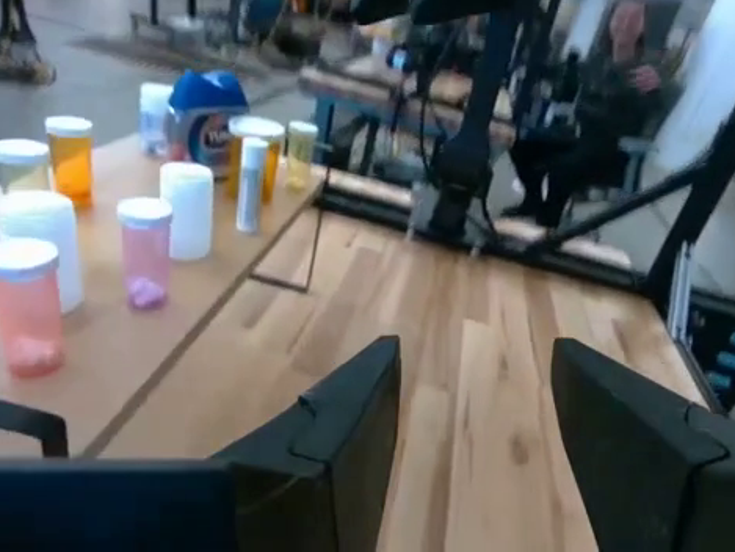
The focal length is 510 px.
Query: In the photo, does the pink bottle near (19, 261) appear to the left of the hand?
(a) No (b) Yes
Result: b
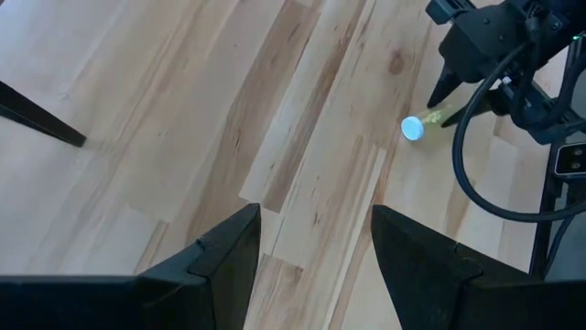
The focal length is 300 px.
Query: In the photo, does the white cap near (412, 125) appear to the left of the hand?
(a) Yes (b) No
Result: b
